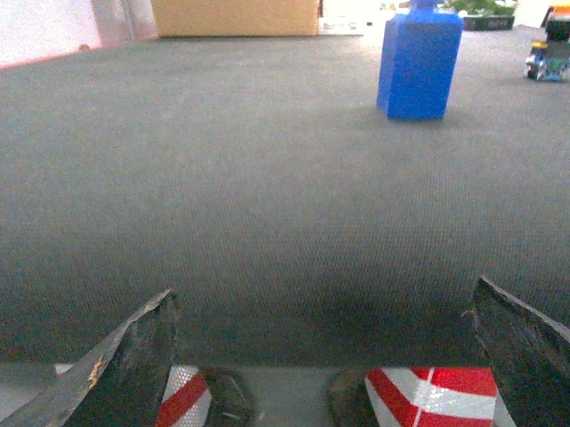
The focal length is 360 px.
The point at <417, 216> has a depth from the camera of 173 millimetres.
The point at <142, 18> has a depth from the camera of 1194 millimetres.
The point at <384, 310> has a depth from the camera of 151 millimetres.
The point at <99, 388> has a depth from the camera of 66 millimetres.
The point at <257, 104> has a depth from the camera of 348 millimetres.
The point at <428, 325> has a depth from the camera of 151 millimetres.
